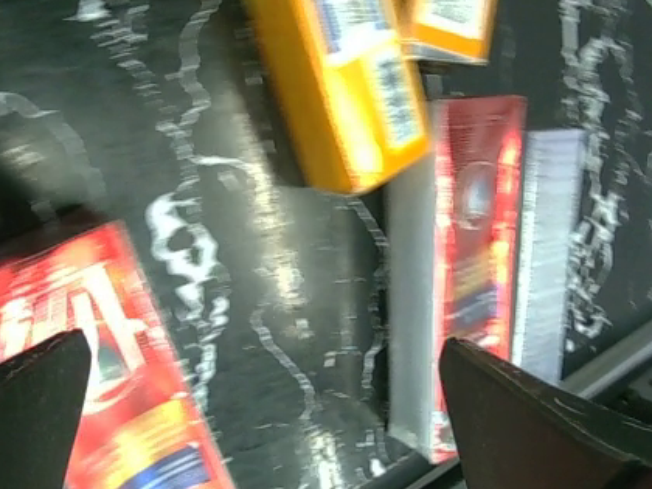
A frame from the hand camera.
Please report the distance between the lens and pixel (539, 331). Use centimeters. ~36.9 cm
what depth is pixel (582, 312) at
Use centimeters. ~46.7 cm
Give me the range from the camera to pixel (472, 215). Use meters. ~0.312 m
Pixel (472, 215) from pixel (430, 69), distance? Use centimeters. ~8.5 cm
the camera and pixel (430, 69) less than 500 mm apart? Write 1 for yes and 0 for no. 1
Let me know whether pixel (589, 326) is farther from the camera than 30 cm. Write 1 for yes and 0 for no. 1
